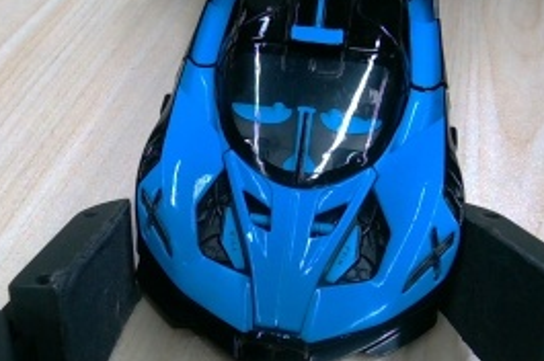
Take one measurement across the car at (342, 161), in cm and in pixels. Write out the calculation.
Physical size ≈ 6.0 cm
Edges: (140, 161), (456, 161)
Size in pixels = 456 - 140 = 316 px
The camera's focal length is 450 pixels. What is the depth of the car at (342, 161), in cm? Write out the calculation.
Distance = focal length × physical size / size in pixels = 450 × 6.0 / 316 = 8.5 cm
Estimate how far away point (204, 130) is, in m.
0.09
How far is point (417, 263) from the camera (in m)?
0.08
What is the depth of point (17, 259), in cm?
10.9
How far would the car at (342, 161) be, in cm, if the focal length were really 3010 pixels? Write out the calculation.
Distance = focal length × physical size / size in pixels = 3010 × 6.0 / 316 = 57.2 cm
